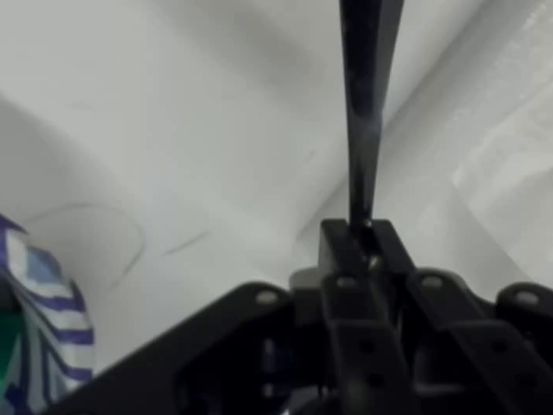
What's the distance to pixel column 281, row 394 from the camera position? Tell me briefly. Roughly 12.5 cm.
Which has the lower depth value, pixel column 457, row 230 or pixel column 174, row 26? Answer in a sentence. That's pixel column 174, row 26.
How far away from the viewer does pixel column 72, row 47 sit? Tell me briefly. 18.2 cm, roughly.
If you measured straight from pixel column 285, row 20 to pixel column 72, row 47 with a ruler, what would you get? Tell me briefly. Best guess: 7.6 cm.
What depth would a depth sensor at the camera report for pixel column 152, row 230? Tell me briefly. 21.7 cm or so.
Pixel column 136, row 179 closer than 30 cm to the lens? Yep
Find the distance between pixel column 136, row 179 and pixel column 174, row 26. Tell me briefly. Estimated: 5.6 cm.
